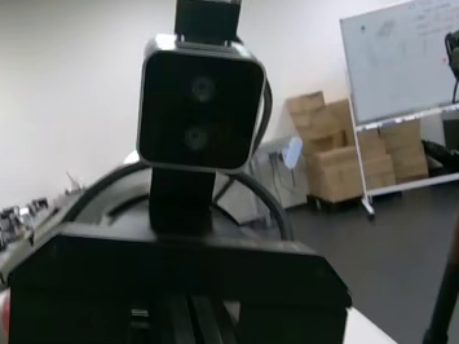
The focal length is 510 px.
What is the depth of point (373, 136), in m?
4.64
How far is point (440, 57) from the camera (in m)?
4.38
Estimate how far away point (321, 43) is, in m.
4.87
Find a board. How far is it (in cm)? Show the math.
Location: (398, 60)
Edges: (410, 1), (436, 106)
Apparent size = √((436 − 410)² + (106 − 1)²) = 108 px
True size ≈ 93.0 cm
Depth = focal length × true size / apparent size = 510 × 93.0 / 108 = 439.2 cm
